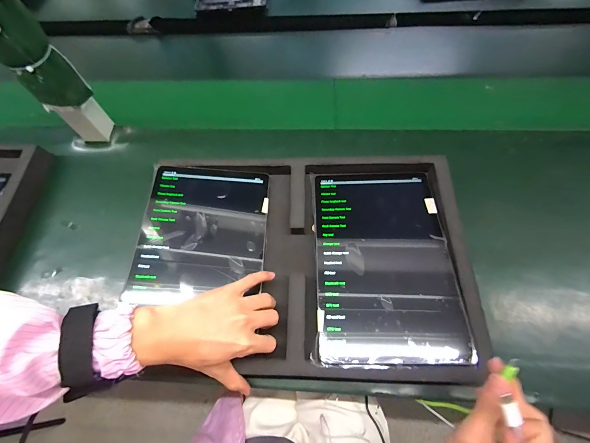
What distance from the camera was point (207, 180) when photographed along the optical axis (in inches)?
16.54

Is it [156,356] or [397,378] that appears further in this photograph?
[397,378]

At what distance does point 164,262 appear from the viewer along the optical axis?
0.360 metres

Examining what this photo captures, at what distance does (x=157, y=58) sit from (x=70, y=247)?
1.502 feet

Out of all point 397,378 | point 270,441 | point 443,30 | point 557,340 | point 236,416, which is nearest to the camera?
point 397,378

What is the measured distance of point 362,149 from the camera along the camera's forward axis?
1.500 feet

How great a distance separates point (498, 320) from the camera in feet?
1.333

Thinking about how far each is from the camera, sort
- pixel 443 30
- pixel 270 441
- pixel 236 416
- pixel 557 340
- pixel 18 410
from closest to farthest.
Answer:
1. pixel 18 410
2. pixel 557 340
3. pixel 270 441
4. pixel 236 416
5. pixel 443 30

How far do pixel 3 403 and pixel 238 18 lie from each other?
752 millimetres

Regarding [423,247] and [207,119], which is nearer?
[423,247]

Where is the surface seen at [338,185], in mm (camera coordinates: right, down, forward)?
(65, -53, 412)

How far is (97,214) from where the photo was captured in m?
0.437

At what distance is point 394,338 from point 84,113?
1.769ft

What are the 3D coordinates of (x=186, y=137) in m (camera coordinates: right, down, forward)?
(-0.190, -0.148, 0.489)

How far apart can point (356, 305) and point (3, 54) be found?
1.705 ft

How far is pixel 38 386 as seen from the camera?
21.2 centimetres

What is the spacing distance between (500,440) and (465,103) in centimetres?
47.9

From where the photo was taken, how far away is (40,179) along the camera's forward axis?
1.459ft

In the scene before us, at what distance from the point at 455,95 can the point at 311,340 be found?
481 mm

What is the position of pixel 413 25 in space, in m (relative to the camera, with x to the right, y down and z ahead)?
(0.258, -0.426, 0.604)

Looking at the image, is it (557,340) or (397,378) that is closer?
(397,378)

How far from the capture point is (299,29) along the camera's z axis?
2.121 ft

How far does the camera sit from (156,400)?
3.182 feet
